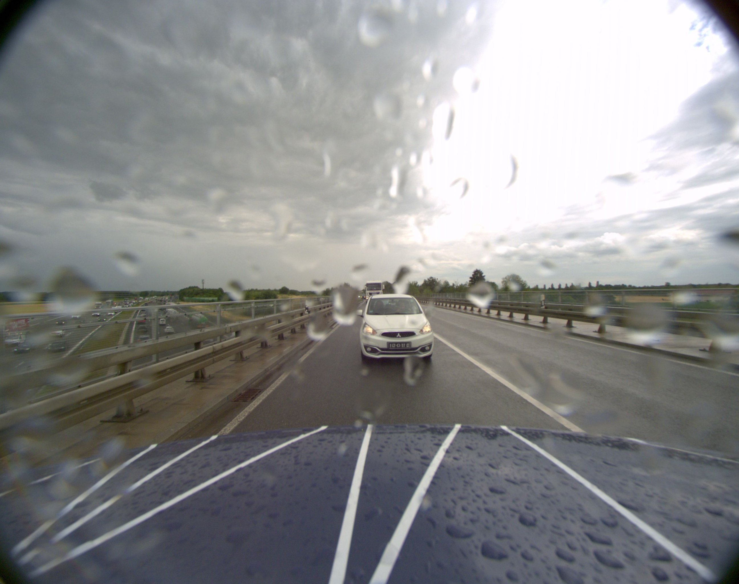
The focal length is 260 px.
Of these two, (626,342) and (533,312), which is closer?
(626,342)

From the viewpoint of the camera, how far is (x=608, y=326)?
7.61m

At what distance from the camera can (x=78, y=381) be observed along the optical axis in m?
2.56

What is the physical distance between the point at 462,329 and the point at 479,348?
144 inches

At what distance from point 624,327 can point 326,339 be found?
8.97 metres

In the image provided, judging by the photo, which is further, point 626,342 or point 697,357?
point 626,342

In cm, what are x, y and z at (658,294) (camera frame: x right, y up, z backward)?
(1041, 3, -940)

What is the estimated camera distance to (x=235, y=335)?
18.0 feet

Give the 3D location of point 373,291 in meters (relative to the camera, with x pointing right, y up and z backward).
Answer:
(0.34, 0.49, -37.64)

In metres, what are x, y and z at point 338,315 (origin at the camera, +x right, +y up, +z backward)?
(-2.33, -1.47, -18.50)

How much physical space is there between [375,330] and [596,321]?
719 cm

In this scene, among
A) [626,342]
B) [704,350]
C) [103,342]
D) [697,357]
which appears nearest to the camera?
[103,342]

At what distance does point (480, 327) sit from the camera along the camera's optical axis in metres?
11.4

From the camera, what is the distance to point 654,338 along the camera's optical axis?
7.69m

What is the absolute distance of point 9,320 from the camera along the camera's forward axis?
52.1m

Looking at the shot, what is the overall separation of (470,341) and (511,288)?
77261 millimetres

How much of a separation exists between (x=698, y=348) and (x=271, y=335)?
10695 millimetres

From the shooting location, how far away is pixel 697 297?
27.4ft

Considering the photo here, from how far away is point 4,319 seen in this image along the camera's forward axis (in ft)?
170

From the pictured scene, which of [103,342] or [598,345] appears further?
[598,345]

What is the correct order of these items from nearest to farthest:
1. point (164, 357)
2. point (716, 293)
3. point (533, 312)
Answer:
point (164, 357) < point (716, 293) < point (533, 312)

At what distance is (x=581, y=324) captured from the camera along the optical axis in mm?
8574

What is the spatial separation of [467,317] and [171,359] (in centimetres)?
1502
